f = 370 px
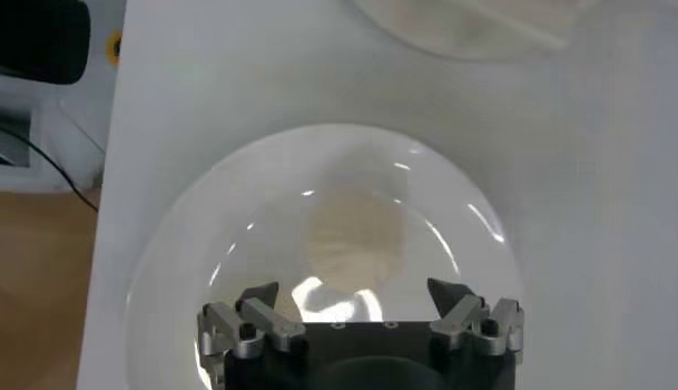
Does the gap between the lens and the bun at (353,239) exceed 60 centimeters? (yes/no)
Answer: no
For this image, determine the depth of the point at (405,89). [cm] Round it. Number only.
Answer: 32
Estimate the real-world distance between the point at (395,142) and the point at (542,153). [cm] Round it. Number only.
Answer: 16
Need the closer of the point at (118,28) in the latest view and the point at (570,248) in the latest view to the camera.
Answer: point at (570,248) in the latest view
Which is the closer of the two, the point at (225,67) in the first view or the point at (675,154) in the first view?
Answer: point at (225,67) in the first view
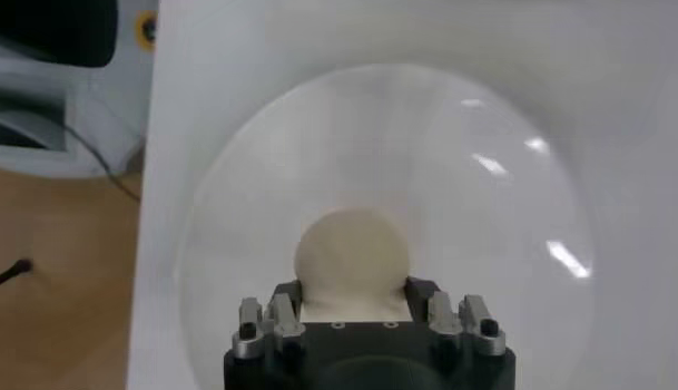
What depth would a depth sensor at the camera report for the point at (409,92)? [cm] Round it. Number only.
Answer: 27
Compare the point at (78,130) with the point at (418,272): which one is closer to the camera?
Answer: point at (418,272)
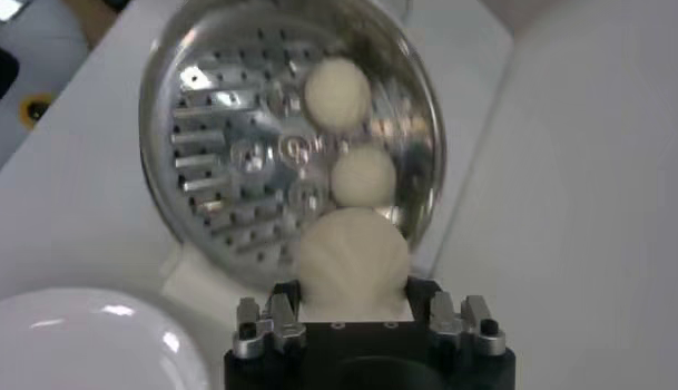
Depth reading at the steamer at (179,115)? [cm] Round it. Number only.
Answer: 35
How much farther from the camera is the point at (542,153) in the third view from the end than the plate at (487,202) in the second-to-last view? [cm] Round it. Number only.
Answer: 5
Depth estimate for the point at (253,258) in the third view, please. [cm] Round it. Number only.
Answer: 37
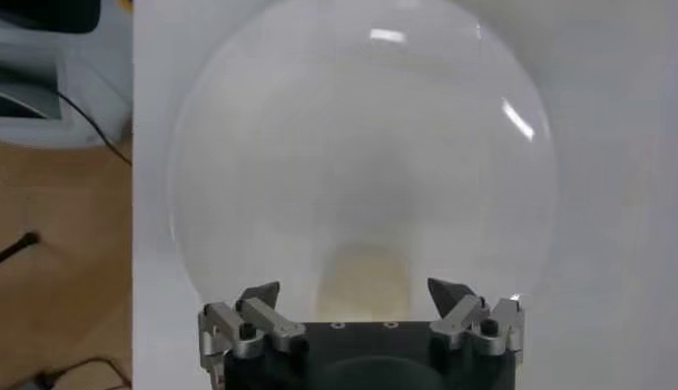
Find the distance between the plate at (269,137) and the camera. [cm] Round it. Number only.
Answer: 29
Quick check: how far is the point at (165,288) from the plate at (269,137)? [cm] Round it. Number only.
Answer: 15
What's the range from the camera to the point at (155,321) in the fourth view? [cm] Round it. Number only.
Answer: 29
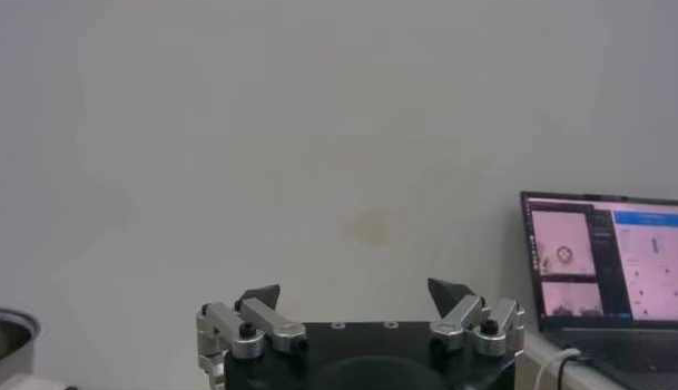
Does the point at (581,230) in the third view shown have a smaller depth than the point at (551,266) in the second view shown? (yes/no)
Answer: no
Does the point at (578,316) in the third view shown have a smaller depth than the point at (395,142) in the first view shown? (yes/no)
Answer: no
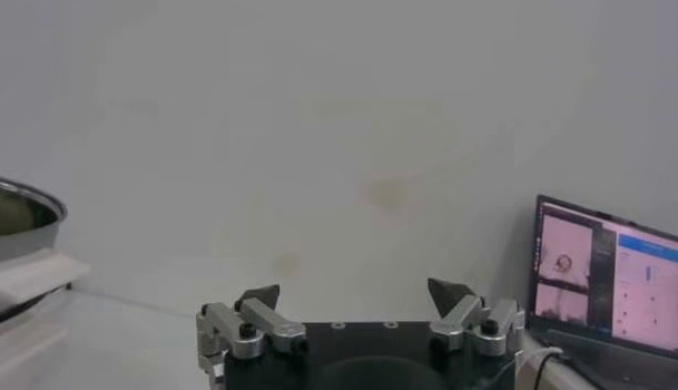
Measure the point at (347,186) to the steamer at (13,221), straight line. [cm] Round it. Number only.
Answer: 49
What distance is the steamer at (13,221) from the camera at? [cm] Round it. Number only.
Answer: 41
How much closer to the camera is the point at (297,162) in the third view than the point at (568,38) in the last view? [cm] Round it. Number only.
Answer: 34
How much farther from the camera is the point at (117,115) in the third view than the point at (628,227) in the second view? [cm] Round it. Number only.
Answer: 14
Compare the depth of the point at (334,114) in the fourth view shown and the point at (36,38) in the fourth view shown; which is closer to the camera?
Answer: point at (334,114) in the fourth view shown
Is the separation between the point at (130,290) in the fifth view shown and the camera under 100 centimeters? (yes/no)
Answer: yes
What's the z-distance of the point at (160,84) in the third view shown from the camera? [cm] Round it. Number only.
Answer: 32
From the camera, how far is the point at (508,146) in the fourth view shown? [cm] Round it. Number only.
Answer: 31
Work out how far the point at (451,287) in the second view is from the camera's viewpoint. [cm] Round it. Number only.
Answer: 29
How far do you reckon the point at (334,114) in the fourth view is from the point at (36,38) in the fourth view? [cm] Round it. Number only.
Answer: 76
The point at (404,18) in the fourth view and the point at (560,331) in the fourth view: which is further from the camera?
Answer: point at (560,331) in the fourth view
